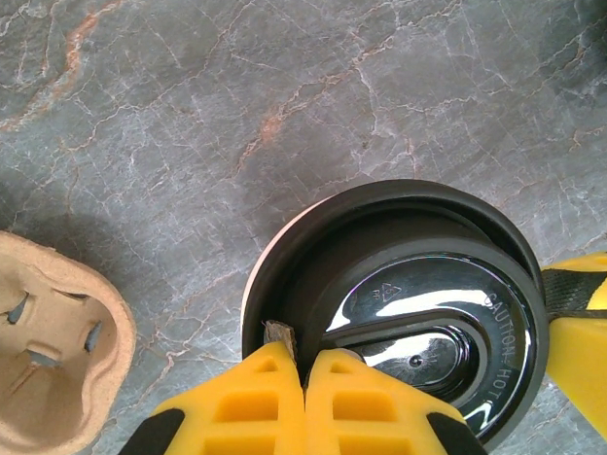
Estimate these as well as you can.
As seen in the photo, which lies farther from the camera: the spot at pixel (584, 294) or the spot at pixel (486, 170)?
The spot at pixel (486, 170)

As seen in the photo, which lies farther from the camera: the spot at pixel (573, 138) or the spot at pixel (85, 122)?
The spot at pixel (573, 138)

depth from camera for the table near (189, 110)
No need to be exact.
About 0.22 m

Please tell me the depth of the pulp carrier near (52, 333) as seen from the camera. No need to be exact.
About 0.22 m

For this image, determine the depth of the spot at pixel (171, 255). No need to be exact.
About 0.23 m

How far does the camera sit from the spot at pixel (430, 52)? No need to be exact.
About 0.23 m

